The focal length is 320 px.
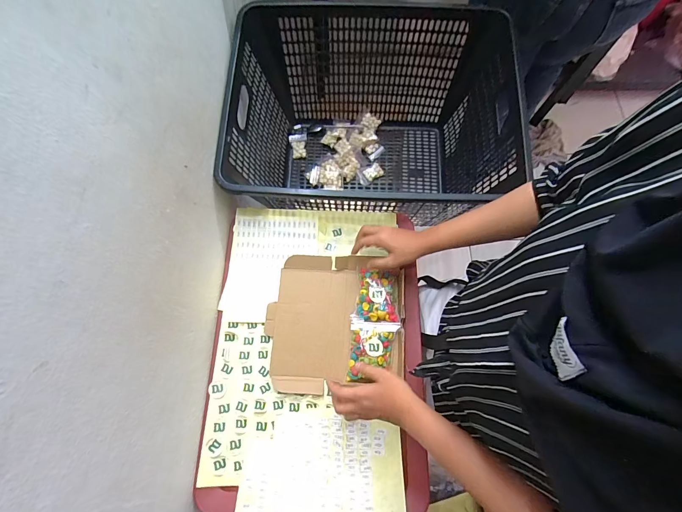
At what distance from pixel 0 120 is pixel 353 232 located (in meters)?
0.497

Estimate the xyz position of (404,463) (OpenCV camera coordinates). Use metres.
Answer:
(0.103, 0.334, 0.510)

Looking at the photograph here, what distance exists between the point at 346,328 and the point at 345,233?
0.187 m

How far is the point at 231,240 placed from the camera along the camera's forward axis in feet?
2.088

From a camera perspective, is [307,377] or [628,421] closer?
[628,421]

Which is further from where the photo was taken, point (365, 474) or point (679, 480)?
point (365, 474)

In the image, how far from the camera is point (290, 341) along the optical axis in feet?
1.900

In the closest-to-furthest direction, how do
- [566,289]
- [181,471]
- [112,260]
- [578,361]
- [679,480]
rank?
[679,480]
[578,361]
[566,289]
[112,260]
[181,471]

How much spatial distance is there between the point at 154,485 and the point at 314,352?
28.0 centimetres

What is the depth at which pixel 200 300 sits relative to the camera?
1.703 feet

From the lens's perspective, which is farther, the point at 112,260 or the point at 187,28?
the point at 187,28

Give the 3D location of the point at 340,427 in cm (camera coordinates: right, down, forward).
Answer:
(-0.1, 28.6, 52.9)

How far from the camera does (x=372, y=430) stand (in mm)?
529

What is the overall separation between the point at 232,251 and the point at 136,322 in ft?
0.898

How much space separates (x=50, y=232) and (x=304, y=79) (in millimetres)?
736

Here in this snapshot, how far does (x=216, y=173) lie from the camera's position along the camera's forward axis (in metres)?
0.561

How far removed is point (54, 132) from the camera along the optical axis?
0.258 m

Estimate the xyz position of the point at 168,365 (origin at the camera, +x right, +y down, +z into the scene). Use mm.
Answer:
(-234, 149, 430)

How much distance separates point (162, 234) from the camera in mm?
413

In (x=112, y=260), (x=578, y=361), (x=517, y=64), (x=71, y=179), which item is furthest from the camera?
(x=517, y=64)

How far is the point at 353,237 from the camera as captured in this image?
64.0 cm

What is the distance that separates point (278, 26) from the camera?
693 mm

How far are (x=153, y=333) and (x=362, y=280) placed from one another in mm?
339
